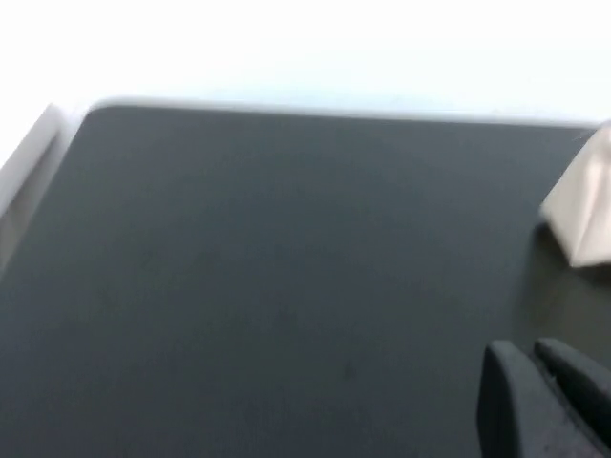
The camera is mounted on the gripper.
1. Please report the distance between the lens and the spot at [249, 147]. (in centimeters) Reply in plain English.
From the viewpoint of this photo, the spot at [249, 147] is 52.1cm away.
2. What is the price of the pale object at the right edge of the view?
The price of that object cannot be determined from the photo.
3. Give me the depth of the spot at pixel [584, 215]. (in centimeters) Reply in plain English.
The z-distance from the camera to the spot at pixel [584, 215] is 40.8cm.
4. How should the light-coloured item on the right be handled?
Grasp it gently by its sides.
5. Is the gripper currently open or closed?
The gripper appears to be closed, as its dark fingers are together.
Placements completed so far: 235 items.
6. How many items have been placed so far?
235 items.
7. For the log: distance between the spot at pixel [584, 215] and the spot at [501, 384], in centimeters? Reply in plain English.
A string stretched from the spot at pixel [584, 215] to the spot at [501, 384] would measure 35.2cm.
